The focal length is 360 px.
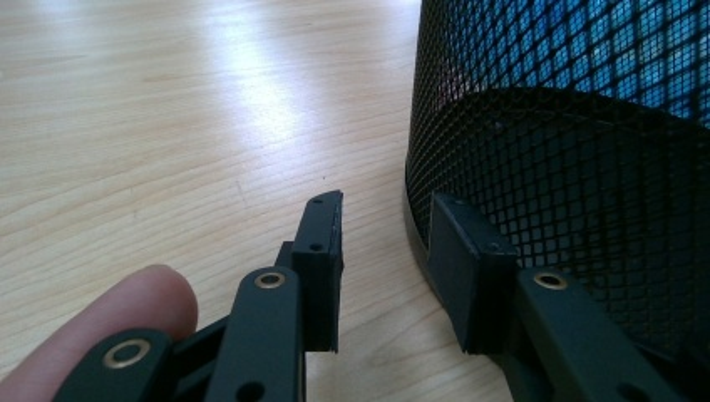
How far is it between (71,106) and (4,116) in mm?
32

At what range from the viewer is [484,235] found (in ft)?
0.26

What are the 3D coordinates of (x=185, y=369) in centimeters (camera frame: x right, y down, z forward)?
(-2.9, 2.8, 6.1)

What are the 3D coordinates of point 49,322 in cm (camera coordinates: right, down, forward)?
(-10.4, 4.1, 12.3)

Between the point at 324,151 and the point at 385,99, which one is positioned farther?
the point at 385,99

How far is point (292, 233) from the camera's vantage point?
0.15 metres

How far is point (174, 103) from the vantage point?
22.2 cm

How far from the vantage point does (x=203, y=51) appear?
27.4 centimetres

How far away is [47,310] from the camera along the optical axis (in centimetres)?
12.6

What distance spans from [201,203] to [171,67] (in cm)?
14.3

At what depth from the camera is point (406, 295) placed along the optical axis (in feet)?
0.45

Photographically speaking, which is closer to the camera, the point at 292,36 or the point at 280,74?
the point at 280,74

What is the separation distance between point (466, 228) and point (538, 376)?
0.104ft

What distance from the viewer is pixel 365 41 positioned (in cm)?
30.2

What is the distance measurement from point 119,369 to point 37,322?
10.7cm

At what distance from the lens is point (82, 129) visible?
7.83 inches

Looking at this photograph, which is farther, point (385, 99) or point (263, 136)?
point (385, 99)

